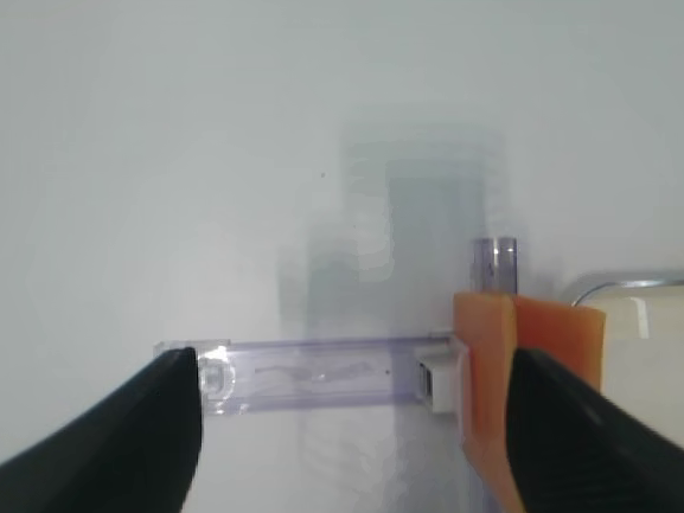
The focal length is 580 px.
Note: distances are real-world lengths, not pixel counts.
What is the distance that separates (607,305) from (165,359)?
0.27 metres

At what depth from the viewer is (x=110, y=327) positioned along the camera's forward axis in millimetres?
302

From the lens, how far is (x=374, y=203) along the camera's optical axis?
304 mm

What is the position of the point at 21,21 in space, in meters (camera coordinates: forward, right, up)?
(0.296, -0.162, 0.119)

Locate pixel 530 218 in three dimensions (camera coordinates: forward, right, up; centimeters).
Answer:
(30.7, 10.0, 2.0)

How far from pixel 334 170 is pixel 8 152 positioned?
0.17 m

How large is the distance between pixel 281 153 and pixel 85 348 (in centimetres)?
14.1

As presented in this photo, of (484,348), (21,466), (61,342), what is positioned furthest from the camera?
(61,342)

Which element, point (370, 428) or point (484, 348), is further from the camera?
point (370, 428)

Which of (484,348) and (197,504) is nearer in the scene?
(484,348)

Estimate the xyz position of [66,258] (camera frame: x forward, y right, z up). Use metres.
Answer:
(0.301, -0.140, -0.001)

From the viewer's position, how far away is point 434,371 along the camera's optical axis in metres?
0.27

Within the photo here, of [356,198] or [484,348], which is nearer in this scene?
[484,348]

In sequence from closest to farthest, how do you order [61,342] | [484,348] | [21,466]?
1. [21,466]
2. [484,348]
3. [61,342]

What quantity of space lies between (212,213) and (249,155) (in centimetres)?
3.6

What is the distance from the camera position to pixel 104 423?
0.09m

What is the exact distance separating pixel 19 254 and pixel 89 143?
0.07m

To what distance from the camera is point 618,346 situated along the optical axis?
0.31m

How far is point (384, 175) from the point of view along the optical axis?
11.95 inches

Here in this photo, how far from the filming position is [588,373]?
204 mm

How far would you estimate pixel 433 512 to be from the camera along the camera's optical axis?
0.31 metres

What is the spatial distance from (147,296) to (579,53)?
0.845 feet

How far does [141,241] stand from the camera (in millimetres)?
301
